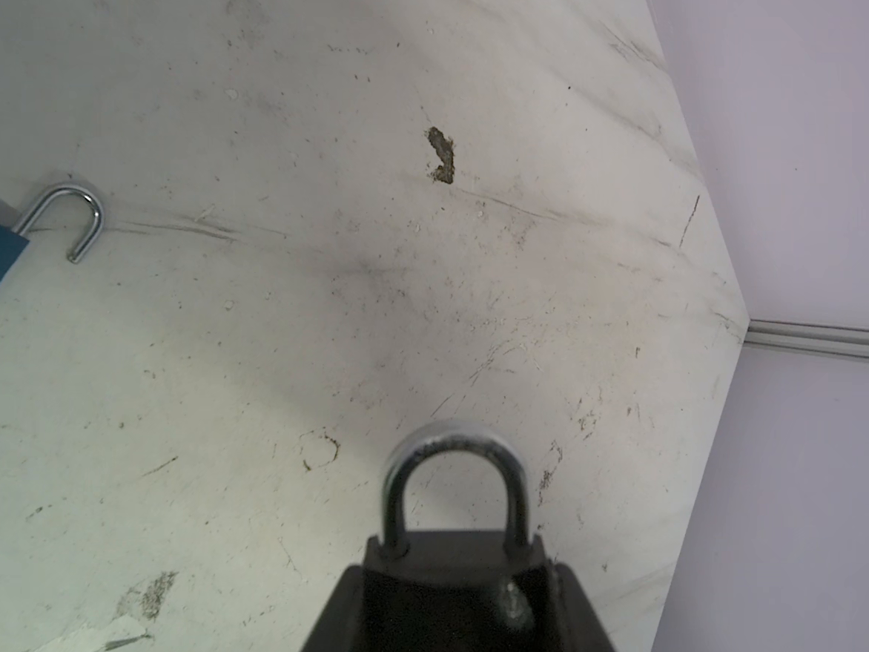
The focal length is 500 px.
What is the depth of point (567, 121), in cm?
38.1
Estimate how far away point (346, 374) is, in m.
0.265
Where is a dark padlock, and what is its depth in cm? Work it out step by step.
Position in the image: (454, 587)
Endpoints: (364, 568), (547, 568)
Apparent size = 547 − 364 = 183 px
Actual size ≈ 3.1 cm
Depth = focal length × actual size ÷ apparent size = 500 × 3.1 ÷ 183 = 8.5 cm
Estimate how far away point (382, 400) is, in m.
0.283
